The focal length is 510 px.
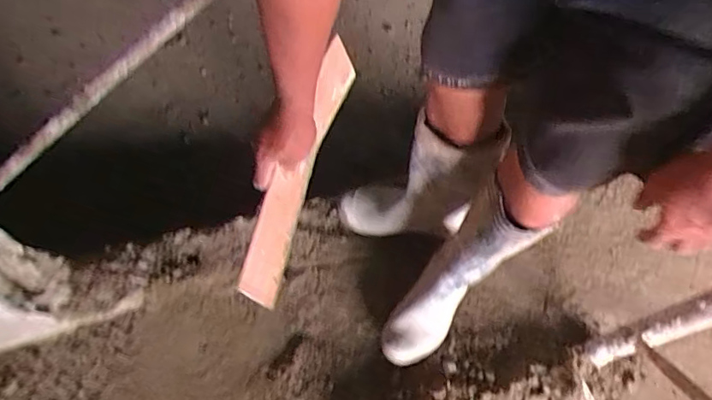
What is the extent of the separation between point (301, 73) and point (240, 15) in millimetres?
983

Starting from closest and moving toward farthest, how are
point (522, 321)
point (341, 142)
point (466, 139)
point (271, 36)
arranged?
point (271, 36) < point (466, 139) < point (522, 321) < point (341, 142)

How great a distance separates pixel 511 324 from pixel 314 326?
0.375 metres

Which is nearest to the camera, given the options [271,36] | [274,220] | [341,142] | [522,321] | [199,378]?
[271,36]

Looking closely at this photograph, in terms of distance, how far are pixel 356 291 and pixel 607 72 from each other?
0.620m

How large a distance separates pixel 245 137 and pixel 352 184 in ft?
1.081

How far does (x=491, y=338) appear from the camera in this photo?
96.6cm

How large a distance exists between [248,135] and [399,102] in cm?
41.6

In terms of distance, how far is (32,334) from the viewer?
83.2 centimetres

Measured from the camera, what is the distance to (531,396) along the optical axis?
2.952 feet

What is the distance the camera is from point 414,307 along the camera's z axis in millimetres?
890

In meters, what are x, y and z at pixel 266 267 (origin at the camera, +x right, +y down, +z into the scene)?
(-0.119, 0.091, 0.686)

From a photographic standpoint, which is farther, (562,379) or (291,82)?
(562,379)

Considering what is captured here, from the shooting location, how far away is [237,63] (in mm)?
1370

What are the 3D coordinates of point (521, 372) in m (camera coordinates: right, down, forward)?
(0.297, 0.309, 0.924)

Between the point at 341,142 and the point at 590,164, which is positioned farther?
the point at 341,142

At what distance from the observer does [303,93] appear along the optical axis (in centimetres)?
61.1

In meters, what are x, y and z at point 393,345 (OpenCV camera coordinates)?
(0.065, 0.255, 0.898)

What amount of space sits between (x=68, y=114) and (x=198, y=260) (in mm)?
368

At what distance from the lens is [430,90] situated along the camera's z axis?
807 millimetres

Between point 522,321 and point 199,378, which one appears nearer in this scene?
point 199,378

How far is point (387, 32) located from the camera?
1.464 meters

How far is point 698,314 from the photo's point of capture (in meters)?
0.669
